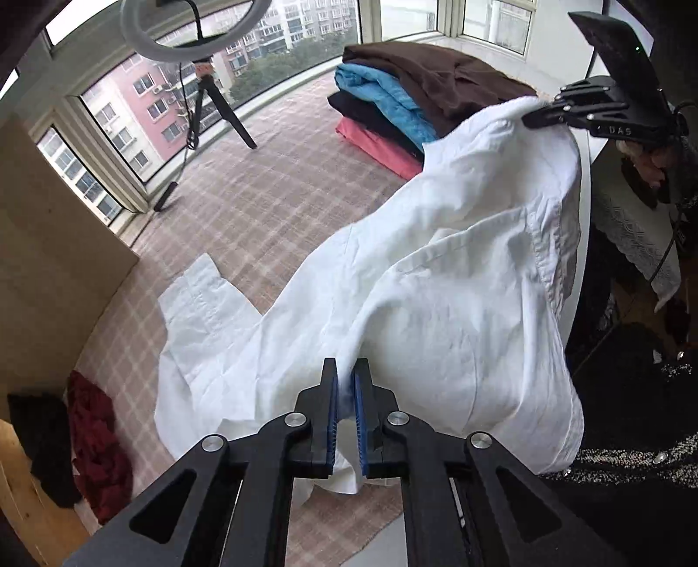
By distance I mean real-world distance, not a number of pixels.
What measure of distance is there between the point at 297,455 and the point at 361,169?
41.1cm

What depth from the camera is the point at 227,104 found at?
14.69 inches

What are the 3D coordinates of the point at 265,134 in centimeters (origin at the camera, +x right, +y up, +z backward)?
(-16.5, 33.3, -46.9)

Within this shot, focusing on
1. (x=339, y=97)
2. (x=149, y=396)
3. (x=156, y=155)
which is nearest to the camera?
(x=149, y=396)

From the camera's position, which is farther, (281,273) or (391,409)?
(281,273)

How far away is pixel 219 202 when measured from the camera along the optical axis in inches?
15.69

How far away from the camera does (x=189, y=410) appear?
25.7cm

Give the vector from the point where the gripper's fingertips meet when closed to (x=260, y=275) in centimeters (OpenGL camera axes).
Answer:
(-10.9, 5.8, -20.2)

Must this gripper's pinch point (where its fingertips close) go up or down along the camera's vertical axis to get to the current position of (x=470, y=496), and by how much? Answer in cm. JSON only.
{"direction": "down", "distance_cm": 1.8}

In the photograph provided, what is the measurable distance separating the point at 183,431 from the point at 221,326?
0.146 m

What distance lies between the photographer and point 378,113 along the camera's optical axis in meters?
0.322

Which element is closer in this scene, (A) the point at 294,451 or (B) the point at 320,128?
(A) the point at 294,451

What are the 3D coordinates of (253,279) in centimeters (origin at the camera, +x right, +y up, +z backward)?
(-11.9, 1.8, -33.1)

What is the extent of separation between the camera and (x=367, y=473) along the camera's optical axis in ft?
0.207

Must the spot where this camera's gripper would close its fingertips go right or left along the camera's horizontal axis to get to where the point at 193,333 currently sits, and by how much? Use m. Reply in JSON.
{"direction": "left", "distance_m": 0.197}

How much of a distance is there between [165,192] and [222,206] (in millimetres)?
146

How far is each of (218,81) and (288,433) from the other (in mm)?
696

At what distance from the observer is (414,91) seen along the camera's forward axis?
0.271m

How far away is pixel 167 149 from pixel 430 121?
0.537m

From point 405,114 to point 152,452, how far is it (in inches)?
22.50

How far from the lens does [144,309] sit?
0.333 meters

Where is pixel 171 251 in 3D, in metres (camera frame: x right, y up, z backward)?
(-0.286, 0.070, -0.370)

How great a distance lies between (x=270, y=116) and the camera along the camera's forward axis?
1.639ft

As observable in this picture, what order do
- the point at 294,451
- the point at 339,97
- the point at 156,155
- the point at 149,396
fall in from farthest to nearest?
1. the point at 156,155
2. the point at 339,97
3. the point at 149,396
4. the point at 294,451

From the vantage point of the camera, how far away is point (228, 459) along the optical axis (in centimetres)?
6.0

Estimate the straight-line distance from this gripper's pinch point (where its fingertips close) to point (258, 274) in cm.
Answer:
23.9
